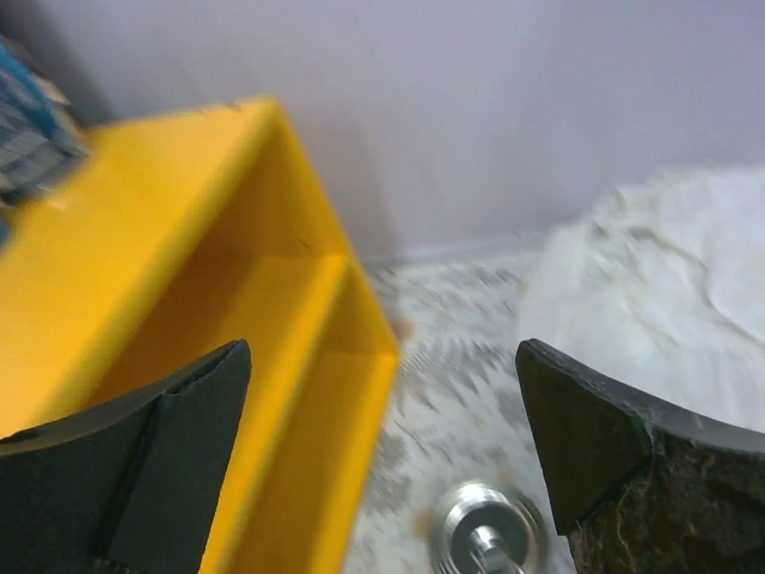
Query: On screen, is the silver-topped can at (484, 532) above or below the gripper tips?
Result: below
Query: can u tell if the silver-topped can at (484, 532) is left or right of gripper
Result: right
